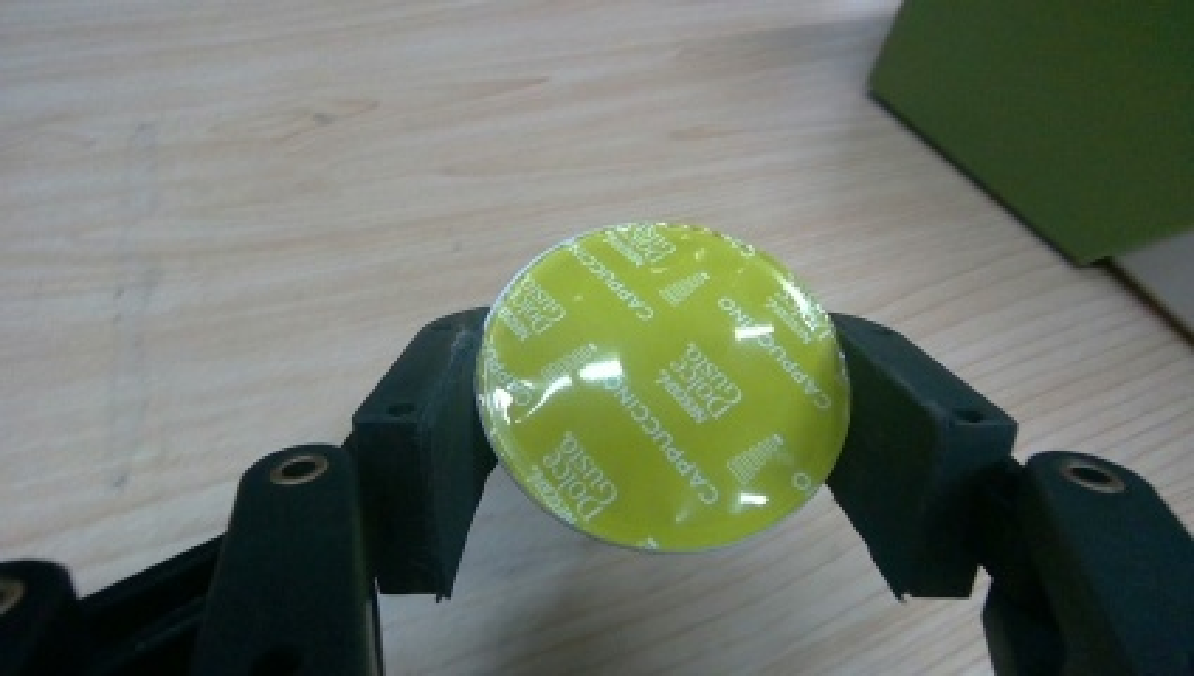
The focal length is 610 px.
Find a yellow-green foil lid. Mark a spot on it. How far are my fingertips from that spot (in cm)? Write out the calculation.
Where the fingertips would meet: pixel (649, 379), depth ≈ 11.4 cm
Yellow-green foil lid: pixel (665, 387), depth ≈ 7.6 cm
Ahead = object depth − fingertip depth = 7.6 − 11.4 = -3.8 cm
Right of the fingertips ≈ -0.1 cm
Down from the fingertips ≈ -0.1 cm
Straight-line distance = √(ahead² + right² + down²) = √((-3.8)² + (-0.1)² + (-0.1)²) = 3.8 cm
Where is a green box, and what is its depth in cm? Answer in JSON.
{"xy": [1043, 85], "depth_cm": 20.4}
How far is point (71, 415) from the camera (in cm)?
15.4
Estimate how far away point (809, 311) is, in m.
0.085
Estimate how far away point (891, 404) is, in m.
0.077
